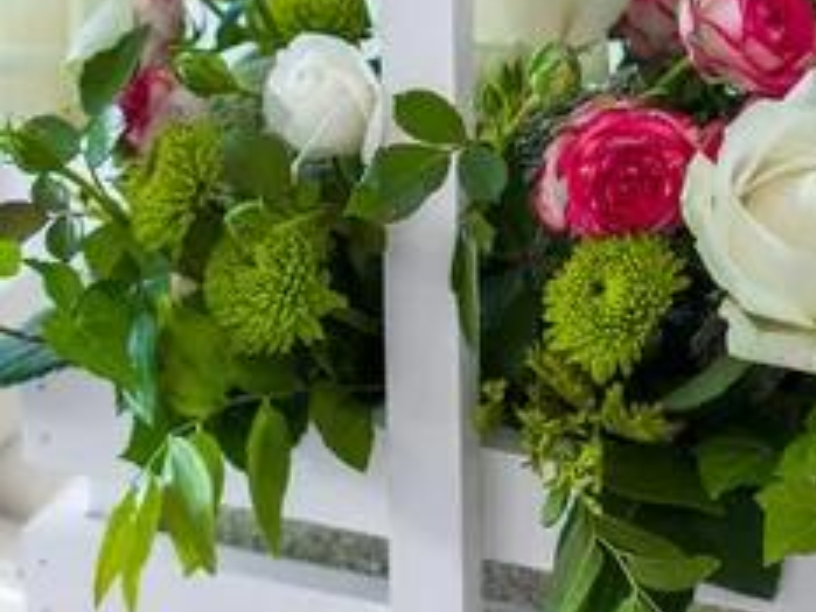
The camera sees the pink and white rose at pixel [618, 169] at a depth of 115.2 cm.
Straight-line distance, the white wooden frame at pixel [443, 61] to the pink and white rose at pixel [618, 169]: 5.1 cm.
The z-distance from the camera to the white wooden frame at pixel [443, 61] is 116.9 cm.
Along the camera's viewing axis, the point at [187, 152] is 118.6 cm out.
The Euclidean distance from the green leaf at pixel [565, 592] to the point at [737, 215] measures 10.1 cm.
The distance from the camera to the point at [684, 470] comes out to 117.3 cm.
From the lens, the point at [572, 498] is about 116.6 cm away.
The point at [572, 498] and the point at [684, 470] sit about 2.8 cm from each other.
